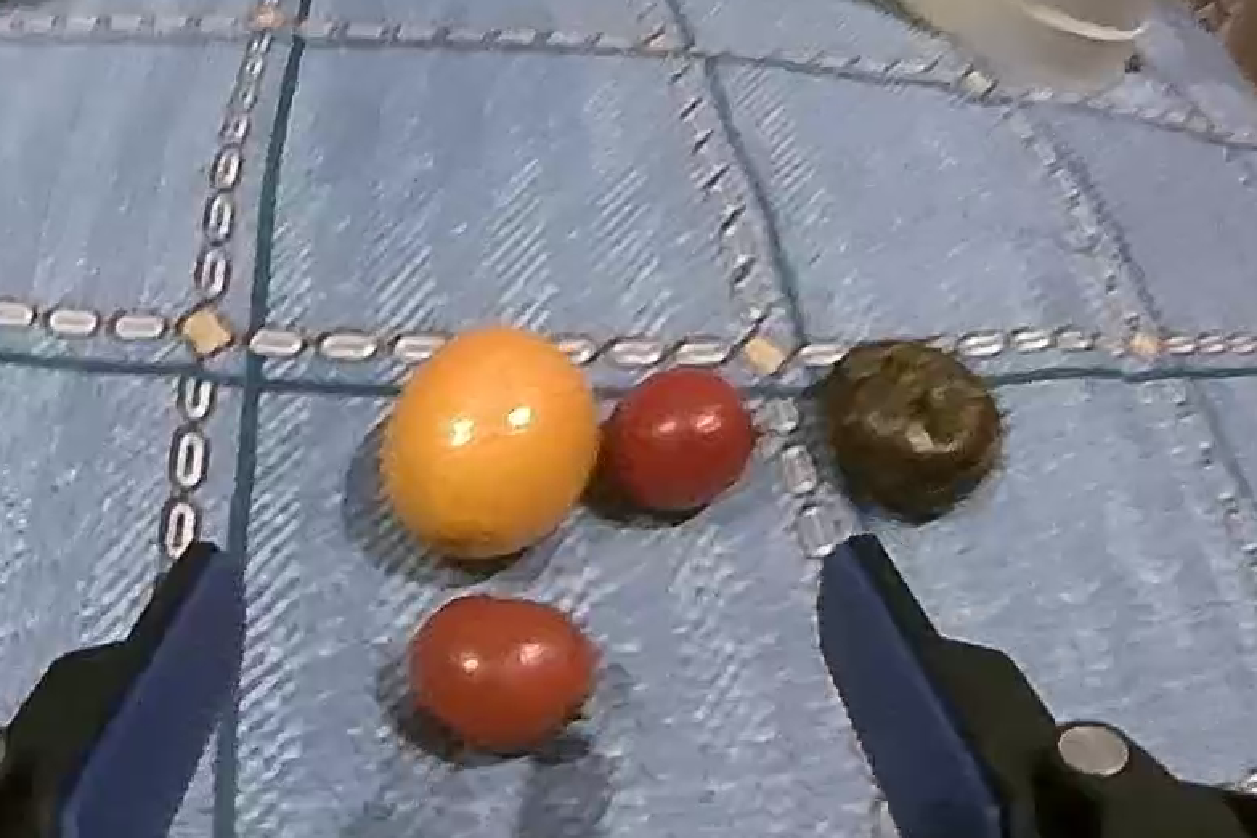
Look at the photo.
Find the true width of the orange fruit at (492, 426). Report lengths in inches. Digits only.
=> 1.6
How much distance separates the camera from the red round fruit at (501, 673) (inches)? Digits only.
=> 5.7
Say the depth of the dark wrinkled fruit at (911, 419). Report lengths in inches. Digits only.
=> 7.7
What's the grasp width for the red round fruit at (501, 673) (inches)? Digits only.
=> 1.2
Could you estimate how far the orange fruit at (492, 426) is from the camera (inches)? Digits only.
=> 6.6
